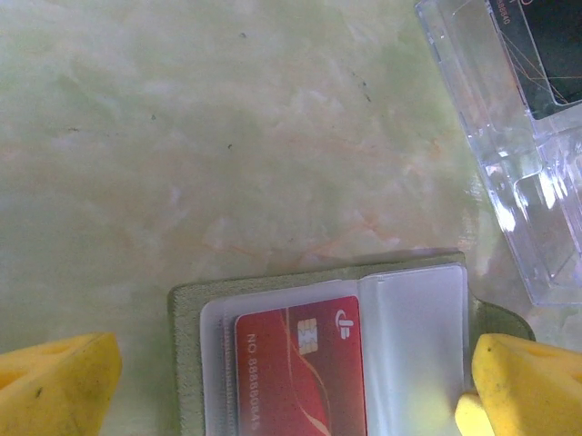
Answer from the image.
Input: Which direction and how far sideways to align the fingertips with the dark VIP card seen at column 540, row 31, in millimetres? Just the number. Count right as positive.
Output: 128
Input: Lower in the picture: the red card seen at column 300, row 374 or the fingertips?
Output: the red card seen at column 300, row 374
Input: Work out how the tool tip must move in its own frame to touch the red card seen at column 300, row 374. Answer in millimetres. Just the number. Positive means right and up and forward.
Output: [2, -33, 11]
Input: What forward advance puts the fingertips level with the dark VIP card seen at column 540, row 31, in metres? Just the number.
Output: 0.15
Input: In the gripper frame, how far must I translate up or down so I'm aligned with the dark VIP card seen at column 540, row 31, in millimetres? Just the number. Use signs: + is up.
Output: 67
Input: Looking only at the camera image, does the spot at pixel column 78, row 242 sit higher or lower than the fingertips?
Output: higher
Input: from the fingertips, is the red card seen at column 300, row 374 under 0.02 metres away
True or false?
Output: false
